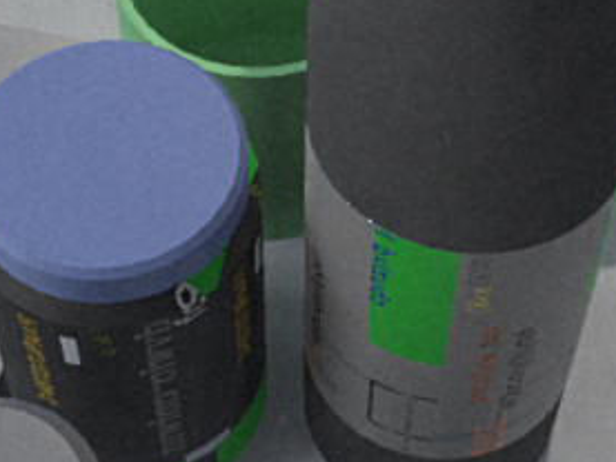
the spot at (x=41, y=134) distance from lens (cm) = 43
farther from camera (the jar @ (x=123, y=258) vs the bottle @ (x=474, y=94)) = jar
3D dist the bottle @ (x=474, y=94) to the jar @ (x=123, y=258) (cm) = 10
